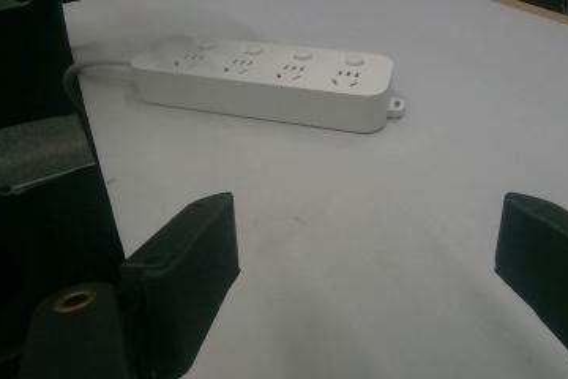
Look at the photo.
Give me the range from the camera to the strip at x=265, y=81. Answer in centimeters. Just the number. 24.4
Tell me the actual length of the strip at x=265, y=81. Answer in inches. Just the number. 8.5
